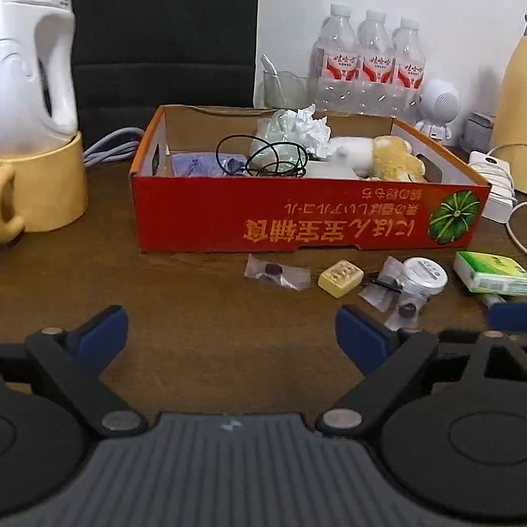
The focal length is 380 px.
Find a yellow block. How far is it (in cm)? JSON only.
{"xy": [340, 278], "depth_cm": 27.3}
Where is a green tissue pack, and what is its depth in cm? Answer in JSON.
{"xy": [493, 280], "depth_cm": 25.1}
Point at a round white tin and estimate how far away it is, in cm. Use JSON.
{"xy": [424, 275], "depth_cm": 28.0}
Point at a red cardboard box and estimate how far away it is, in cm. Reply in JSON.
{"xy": [306, 217], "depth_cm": 30.0}
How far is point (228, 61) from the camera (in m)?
0.463
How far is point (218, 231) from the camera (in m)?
0.301
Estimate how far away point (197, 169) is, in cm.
41.4
